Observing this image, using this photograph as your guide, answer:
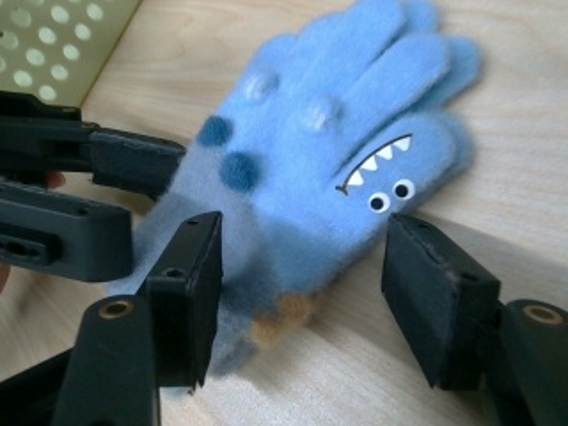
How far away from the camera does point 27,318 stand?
0.209m

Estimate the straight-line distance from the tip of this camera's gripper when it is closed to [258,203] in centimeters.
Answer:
1.9

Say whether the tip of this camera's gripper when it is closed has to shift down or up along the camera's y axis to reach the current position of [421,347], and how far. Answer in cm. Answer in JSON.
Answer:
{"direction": "down", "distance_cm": 2.0}

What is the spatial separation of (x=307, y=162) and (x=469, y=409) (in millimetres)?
75

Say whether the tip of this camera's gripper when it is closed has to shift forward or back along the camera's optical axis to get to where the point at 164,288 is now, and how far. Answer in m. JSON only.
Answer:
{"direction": "back", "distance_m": 0.046}

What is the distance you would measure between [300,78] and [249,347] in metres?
0.091

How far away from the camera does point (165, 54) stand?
22.0 cm

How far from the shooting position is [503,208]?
4.02 inches

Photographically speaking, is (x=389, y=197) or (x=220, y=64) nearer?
(x=389, y=197)

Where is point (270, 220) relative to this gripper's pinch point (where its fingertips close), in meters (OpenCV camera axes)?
(-0.008, -0.004, 0.008)

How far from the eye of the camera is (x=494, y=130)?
11.0 centimetres

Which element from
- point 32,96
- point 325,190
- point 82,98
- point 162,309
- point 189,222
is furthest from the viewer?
point 82,98

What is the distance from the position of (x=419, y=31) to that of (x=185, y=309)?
0.368 feet

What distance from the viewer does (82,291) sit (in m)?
0.188

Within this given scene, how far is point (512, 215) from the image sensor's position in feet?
0.330

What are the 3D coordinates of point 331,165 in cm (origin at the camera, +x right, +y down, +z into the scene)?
(1.4, -1.4, 11.7)

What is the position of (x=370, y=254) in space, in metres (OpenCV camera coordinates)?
(0.026, 0.012, 0.117)

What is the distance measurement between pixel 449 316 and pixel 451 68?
0.079 metres

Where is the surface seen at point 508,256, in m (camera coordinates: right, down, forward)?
(0.056, 0.011, 0.098)

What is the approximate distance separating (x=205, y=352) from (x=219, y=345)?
0.115 feet

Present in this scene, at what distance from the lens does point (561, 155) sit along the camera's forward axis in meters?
0.099

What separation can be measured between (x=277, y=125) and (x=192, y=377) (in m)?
0.085

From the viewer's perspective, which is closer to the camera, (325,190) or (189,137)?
(325,190)

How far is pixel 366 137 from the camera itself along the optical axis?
11.7cm

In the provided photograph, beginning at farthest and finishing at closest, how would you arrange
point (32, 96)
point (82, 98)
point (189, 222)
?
point (82, 98) > point (32, 96) > point (189, 222)

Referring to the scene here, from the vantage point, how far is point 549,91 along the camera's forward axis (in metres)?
0.105

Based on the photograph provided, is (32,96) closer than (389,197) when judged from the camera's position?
No
